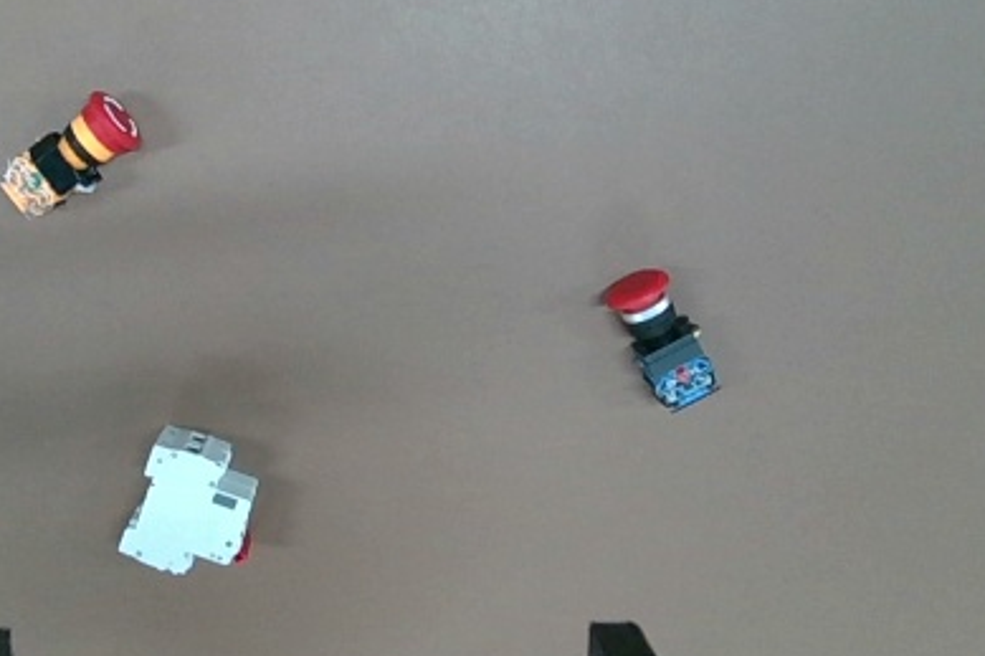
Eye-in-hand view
1. If I'm looking through this camera, how far away is the white breaker at (188, 502)? (in inches)
22.7 inches
2. Tell me if the white breaker at (188, 502) would slide into a 1.3 inches opening without touching the sides.
nope
